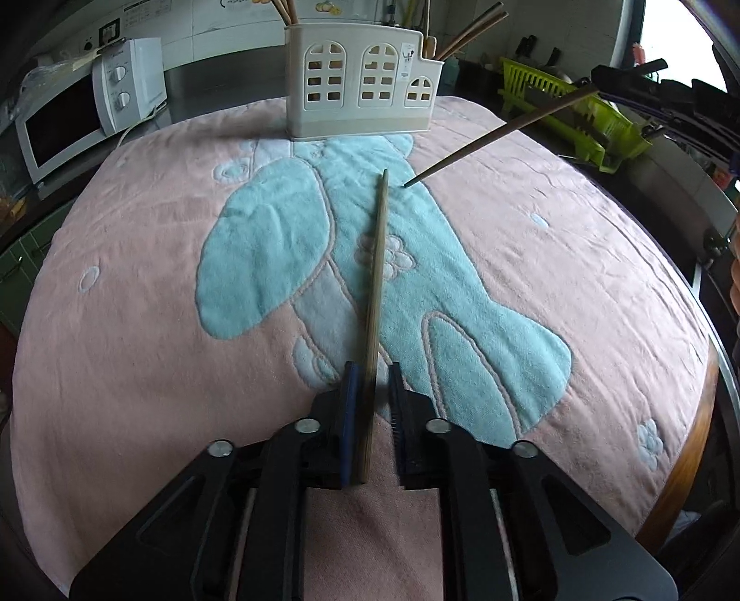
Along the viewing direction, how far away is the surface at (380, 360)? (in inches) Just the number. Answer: 5.4
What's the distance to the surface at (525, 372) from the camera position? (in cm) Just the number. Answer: 13.9
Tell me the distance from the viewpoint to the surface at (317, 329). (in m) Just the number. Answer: 0.143
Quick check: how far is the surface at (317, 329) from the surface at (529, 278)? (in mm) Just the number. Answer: 151
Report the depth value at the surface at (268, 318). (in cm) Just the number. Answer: 14.3
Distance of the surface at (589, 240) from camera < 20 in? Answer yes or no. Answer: yes
